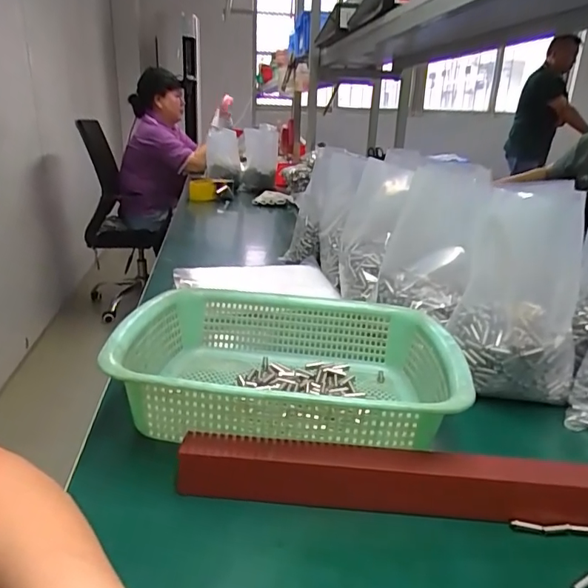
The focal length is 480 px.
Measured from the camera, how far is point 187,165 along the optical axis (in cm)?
217.9

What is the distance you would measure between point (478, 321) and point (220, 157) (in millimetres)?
1421

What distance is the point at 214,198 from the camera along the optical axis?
60.60 inches

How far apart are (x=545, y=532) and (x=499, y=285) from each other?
298 millimetres

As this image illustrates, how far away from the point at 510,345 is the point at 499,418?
0.288 ft

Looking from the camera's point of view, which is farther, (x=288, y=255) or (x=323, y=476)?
(x=288, y=255)

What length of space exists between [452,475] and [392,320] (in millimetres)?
217

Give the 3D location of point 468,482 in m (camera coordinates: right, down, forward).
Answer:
(0.124, 0.134, 0.346)

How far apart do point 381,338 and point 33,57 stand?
2.03 metres

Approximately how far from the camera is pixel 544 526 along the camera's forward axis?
1.147 ft

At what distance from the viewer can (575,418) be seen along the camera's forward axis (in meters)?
0.48

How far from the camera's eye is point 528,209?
1.579ft

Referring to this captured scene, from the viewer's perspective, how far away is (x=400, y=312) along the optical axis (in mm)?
544

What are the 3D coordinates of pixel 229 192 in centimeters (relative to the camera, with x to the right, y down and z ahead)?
(-20.8, -32.5, 155.8)

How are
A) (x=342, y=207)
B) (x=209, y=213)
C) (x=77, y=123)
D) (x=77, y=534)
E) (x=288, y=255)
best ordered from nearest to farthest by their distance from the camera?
(x=77, y=534)
(x=342, y=207)
(x=288, y=255)
(x=209, y=213)
(x=77, y=123)

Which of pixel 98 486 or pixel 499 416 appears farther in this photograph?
pixel 499 416

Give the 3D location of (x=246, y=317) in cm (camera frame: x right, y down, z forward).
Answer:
(-5.4, 2.6, 55.1)

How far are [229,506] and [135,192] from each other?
2091mm

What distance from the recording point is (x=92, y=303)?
7.907 feet

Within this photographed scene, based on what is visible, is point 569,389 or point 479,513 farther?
point 569,389

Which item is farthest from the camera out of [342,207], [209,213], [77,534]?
[209,213]

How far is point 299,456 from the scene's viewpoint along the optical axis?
35.2 centimetres

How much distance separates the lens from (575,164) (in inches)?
56.89
